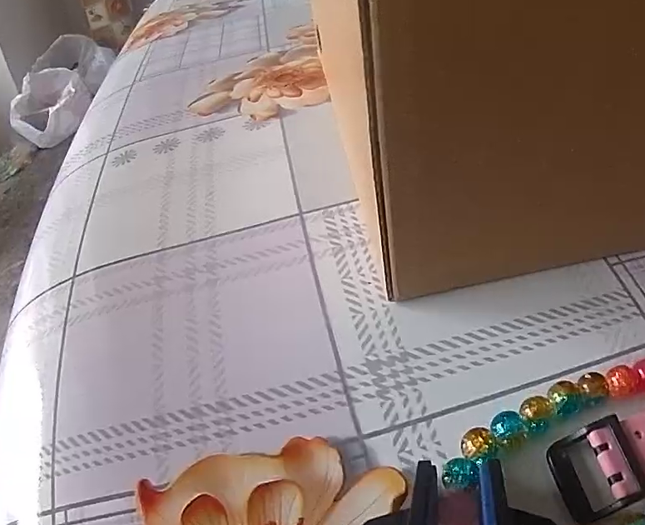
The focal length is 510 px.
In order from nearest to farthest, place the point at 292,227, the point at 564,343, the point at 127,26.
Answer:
the point at 564,343, the point at 292,227, the point at 127,26

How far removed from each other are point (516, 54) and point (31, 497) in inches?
7.52

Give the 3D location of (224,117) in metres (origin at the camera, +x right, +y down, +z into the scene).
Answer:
(-0.058, -0.082, 0.280)

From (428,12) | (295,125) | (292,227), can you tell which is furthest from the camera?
(295,125)

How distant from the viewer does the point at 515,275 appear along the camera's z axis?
0.544ft

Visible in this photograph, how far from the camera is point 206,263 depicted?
19.6cm

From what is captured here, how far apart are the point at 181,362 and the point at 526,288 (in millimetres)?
119

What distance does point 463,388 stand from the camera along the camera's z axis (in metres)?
0.140

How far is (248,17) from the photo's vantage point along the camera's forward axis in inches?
16.35

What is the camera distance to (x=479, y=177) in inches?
5.22

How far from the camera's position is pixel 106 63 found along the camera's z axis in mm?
1413

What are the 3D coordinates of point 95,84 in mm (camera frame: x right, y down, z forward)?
(-738, -569, 1433)

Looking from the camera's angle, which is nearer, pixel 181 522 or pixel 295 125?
pixel 181 522

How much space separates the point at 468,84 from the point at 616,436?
10.0 centimetres

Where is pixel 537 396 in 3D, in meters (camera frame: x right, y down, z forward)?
(0.060, 0.037, 0.131)

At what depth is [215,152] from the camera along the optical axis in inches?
10.00

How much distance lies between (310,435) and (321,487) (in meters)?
0.016

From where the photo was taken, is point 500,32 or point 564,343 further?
point 564,343

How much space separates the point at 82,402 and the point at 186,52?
300mm

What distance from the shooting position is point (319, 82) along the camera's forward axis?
294mm

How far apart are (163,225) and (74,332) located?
0.061 m

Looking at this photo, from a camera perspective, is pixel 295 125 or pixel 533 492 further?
pixel 295 125

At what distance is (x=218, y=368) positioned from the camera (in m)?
0.161
